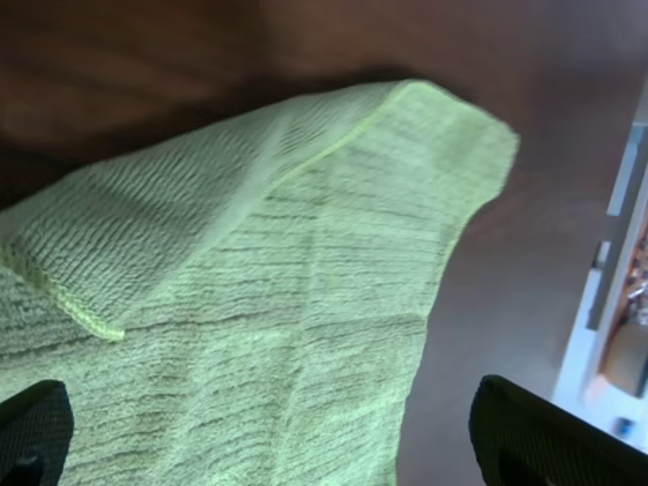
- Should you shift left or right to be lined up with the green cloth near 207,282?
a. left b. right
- a
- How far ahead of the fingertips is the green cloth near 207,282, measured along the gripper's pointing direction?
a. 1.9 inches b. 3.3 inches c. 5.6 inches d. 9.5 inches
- b
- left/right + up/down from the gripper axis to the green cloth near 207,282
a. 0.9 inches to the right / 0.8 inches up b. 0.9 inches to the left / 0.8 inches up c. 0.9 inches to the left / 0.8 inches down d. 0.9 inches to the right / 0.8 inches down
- c
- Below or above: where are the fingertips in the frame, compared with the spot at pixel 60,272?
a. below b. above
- a
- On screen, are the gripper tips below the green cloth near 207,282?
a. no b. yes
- b
